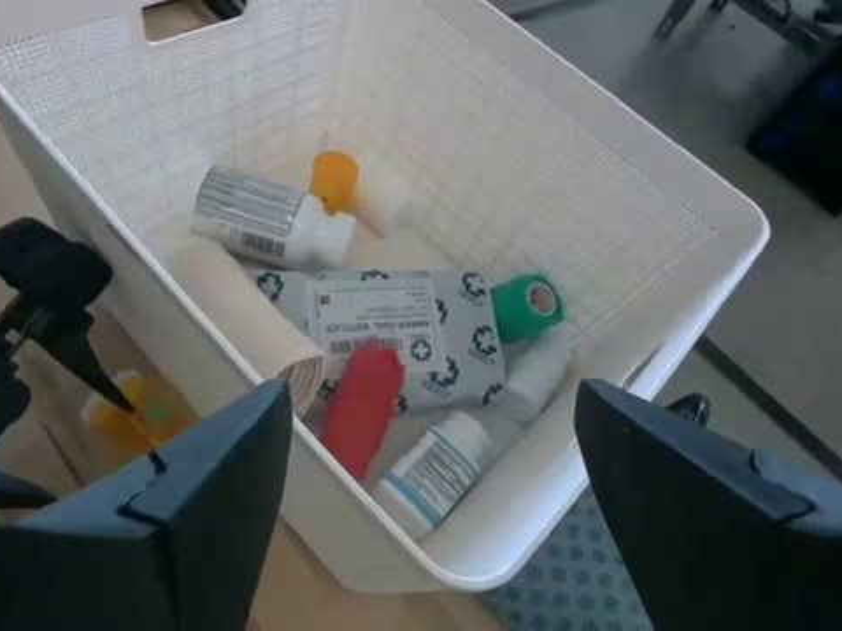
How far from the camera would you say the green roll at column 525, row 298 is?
Depth: 44.2cm.
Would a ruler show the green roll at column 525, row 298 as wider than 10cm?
no
